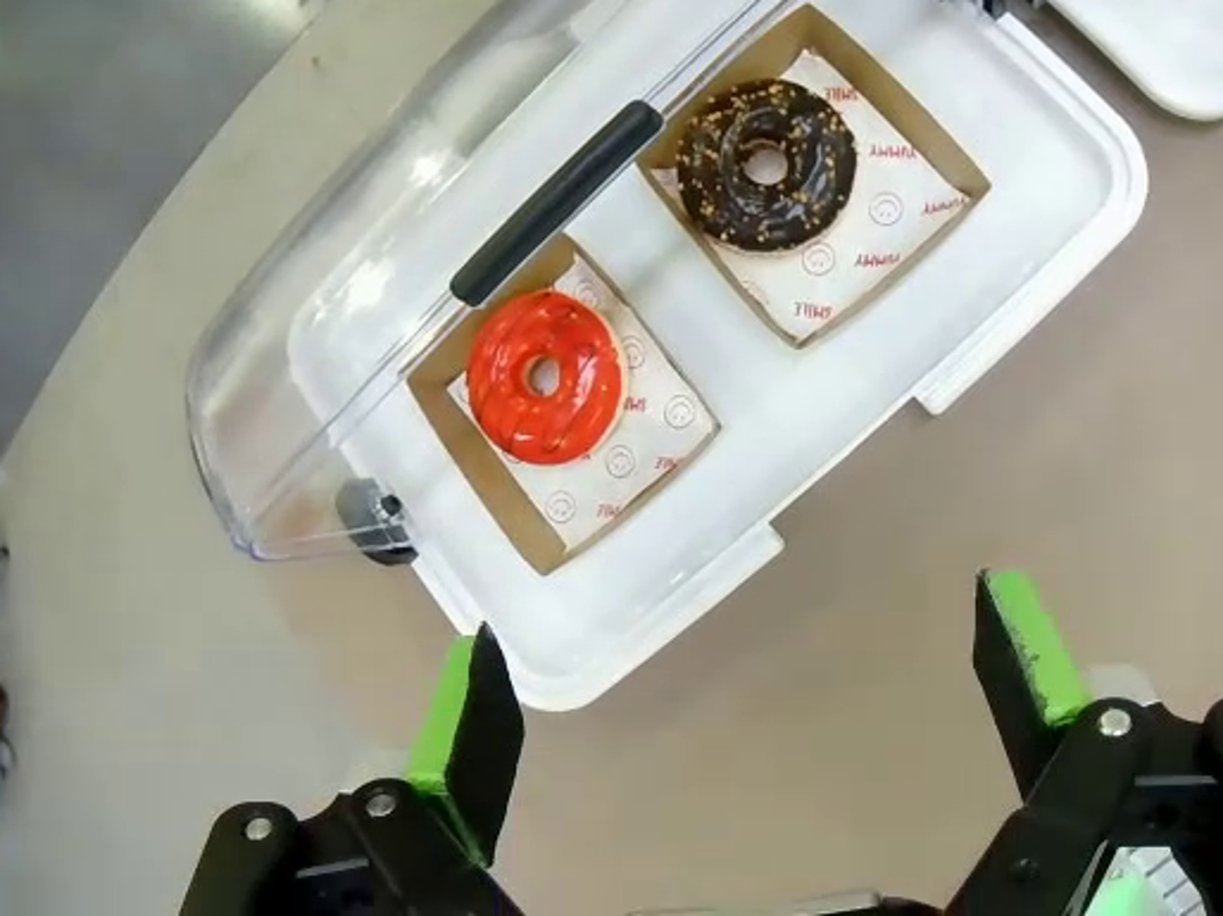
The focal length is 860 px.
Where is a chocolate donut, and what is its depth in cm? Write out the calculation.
Position in the image: (762, 117)
Opposite edges: (676, 165), (855, 165)
Apparent size = 855 − 676 = 179 px
Physical size ≈ 9.4 cm
Depth = focal length × physical size / apparent size = 860 × 9.4 / 179 = 45.2 cm
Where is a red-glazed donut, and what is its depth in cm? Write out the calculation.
Position in the image: (555, 427)
Opposite edges: (546, 291), (546, 462)
Apparent size = 462 − 291 = 171 px
Physical size ≈ 9.2 cm
Depth = focal length × physical size / apparent size = 860 × 9.2 / 171 = 46.3 cm
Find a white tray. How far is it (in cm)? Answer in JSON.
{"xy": [1064, 165], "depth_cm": 41.0}
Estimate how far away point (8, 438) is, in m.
1.92
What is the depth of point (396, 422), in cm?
50.3
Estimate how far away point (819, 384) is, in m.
0.45
